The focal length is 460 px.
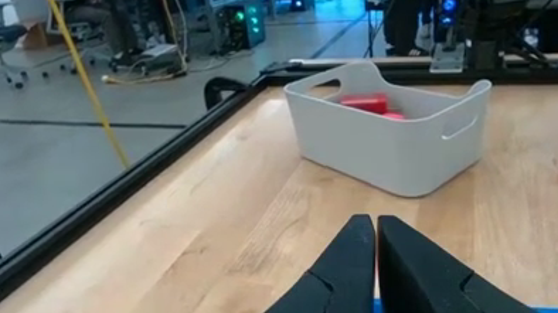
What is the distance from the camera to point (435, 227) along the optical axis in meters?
0.38

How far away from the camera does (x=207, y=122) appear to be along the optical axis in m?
0.66

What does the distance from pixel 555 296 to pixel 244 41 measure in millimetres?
4958

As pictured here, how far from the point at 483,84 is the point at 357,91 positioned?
169mm

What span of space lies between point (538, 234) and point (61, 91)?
479.3 cm

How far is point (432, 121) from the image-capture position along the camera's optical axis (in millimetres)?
384

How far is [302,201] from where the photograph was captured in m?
0.45

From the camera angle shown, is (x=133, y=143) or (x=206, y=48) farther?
(x=206, y=48)

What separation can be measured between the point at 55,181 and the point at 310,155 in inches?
99.07

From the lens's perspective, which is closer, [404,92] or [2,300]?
[2,300]

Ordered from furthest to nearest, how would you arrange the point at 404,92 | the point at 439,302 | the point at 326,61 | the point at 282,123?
the point at 326,61 → the point at 282,123 → the point at 404,92 → the point at 439,302

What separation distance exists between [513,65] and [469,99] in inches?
13.79

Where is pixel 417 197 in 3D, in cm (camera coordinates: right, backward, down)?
(13.1, -42.2, 3.9)

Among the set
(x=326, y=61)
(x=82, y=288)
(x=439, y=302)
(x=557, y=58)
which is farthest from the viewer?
(x=326, y=61)

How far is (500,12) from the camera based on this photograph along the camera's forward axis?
0.63m

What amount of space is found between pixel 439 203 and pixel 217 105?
0.41 metres

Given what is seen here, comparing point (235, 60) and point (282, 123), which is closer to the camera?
point (282, 123)

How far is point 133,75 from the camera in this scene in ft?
15.31

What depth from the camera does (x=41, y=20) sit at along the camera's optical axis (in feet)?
18.57

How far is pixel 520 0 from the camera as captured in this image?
2.025 ft

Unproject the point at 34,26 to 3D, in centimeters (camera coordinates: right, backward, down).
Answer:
(-277.7, -553.1, -149.6)

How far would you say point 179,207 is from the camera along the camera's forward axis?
0.48 m

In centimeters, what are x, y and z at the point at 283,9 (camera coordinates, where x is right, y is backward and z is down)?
(7.1, -551.4, -177.2)
